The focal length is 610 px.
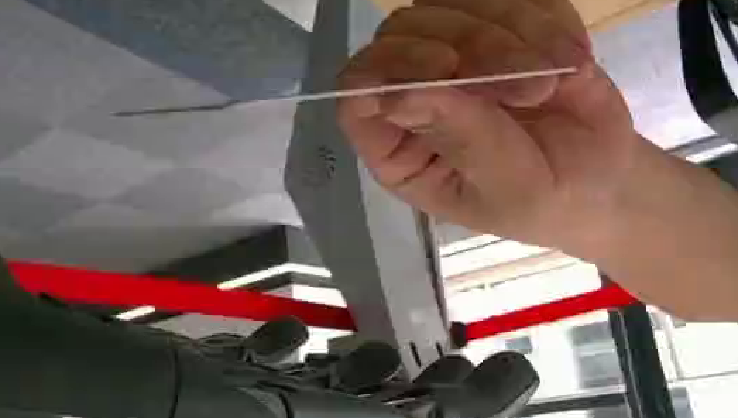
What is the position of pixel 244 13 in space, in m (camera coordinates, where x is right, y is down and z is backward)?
(-0.326, -0.514, -1.610)

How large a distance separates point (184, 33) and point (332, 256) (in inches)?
32.50

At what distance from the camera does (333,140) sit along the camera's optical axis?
1331 millimetres

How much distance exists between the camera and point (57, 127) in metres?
1.976

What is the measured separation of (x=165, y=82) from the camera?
185.3 centimetres

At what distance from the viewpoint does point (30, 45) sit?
5.216 feet

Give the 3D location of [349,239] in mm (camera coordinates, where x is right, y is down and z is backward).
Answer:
(-40, 61, -1226)

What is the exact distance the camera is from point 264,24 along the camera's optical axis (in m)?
1.673

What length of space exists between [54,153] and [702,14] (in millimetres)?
2017

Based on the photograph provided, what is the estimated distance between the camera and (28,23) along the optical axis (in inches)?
59.47

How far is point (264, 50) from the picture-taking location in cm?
178.2

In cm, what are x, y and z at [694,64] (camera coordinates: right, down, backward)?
(46.4, -20.6, -86.5)

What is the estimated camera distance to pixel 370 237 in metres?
1.197

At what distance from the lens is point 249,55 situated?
5.872 feet
